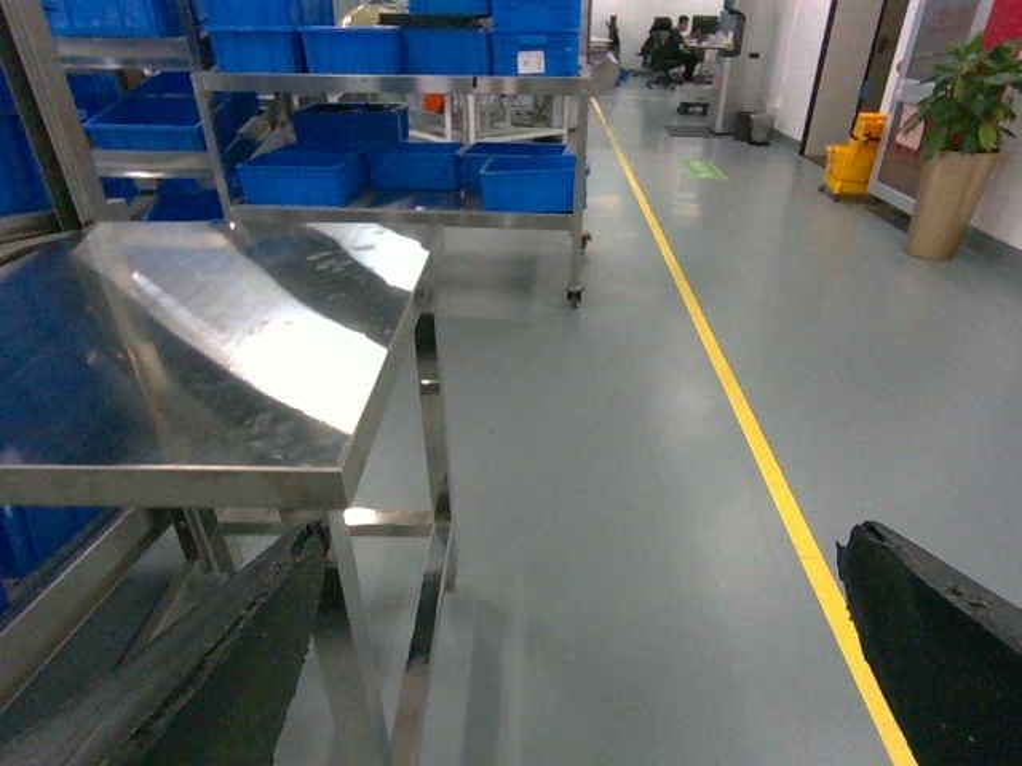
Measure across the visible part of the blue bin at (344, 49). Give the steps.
Physical size ≈ 34.0 cm
Opposite edges: (305, 49), (399, 51)
Size in the image = √((399 - 305)² + (51 - 49)²) = 94 px
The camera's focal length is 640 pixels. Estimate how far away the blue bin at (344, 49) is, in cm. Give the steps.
Distance = focal length × physical size / size in the image = 640 × 34.0 / 94 = 231.5 cm
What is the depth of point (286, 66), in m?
2.378
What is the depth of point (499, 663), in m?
1.230
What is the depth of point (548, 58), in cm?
239.6
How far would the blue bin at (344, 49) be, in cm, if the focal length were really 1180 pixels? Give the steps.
Distance = focal length × physical size / size in the image = 1180 × 34.0 / 94 = 426.8 cm
